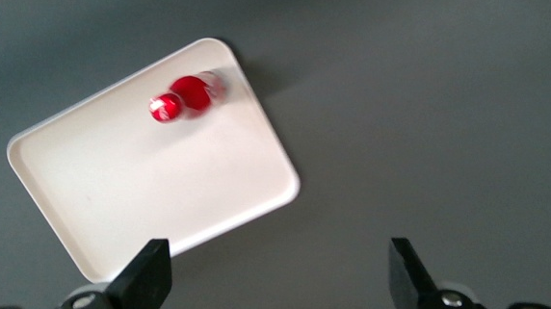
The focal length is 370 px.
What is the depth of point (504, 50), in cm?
51.9
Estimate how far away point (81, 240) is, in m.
0.557
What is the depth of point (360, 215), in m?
0.559
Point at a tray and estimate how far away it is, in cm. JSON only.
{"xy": [131, 176], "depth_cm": 54.6}
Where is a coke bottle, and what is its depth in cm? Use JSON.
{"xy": [183, 98], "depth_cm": 39.4}
